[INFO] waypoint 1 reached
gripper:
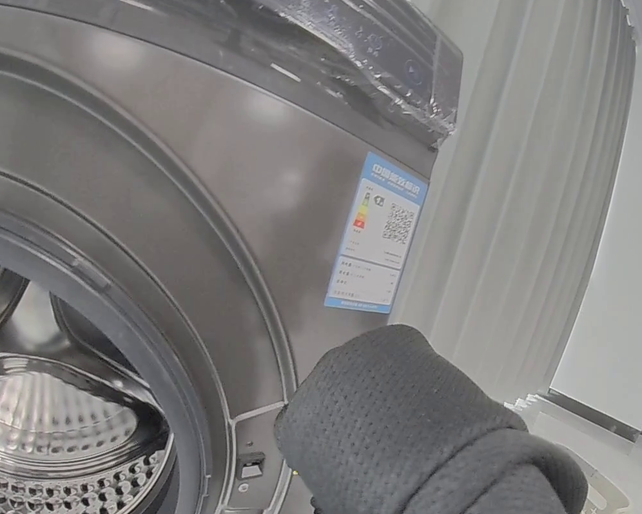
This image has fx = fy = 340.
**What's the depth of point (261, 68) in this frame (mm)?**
176 mm

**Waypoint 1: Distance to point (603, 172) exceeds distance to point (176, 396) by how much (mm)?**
1340 mm

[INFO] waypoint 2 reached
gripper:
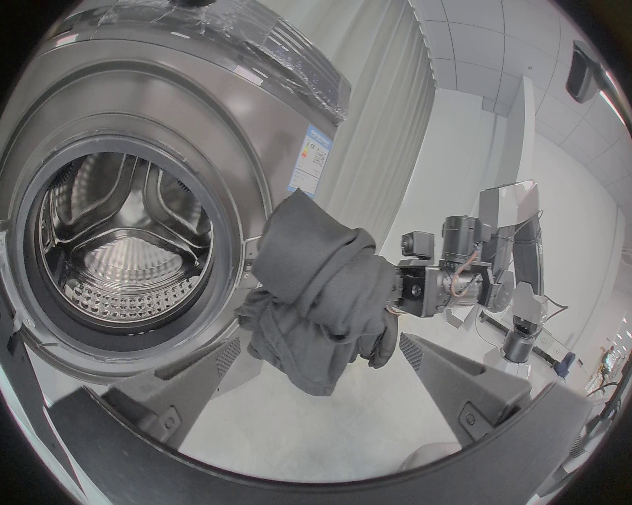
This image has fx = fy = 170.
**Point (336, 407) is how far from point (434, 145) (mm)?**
2762 mm

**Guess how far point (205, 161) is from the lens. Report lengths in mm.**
161 mm

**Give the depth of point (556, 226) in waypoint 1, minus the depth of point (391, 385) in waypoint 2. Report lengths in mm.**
702 mm

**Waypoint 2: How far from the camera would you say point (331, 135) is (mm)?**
264 mm

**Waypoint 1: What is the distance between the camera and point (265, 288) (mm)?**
208 mm

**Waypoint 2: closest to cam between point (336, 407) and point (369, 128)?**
point (336, 407)

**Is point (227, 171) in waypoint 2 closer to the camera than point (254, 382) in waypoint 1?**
yes

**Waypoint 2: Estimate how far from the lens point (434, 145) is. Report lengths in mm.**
1737 mm

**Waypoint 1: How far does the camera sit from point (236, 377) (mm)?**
215 mm

